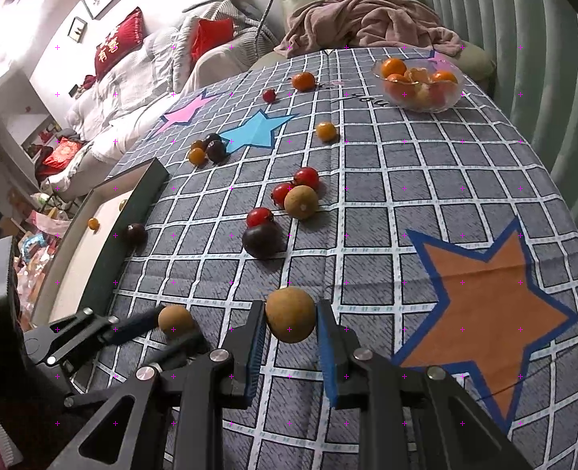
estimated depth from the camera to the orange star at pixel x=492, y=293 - 11.7 centimeters
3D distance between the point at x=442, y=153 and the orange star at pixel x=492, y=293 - 14.5 centimeters
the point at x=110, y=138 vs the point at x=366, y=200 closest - the point at x=366, y=200
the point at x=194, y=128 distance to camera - 41.1 centimeters
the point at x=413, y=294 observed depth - 13.8 centimeters
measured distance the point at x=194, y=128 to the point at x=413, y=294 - 44.3 centimeters
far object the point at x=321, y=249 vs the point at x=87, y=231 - the point at x=87, y=231
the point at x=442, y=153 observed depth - 19.9 centimeters
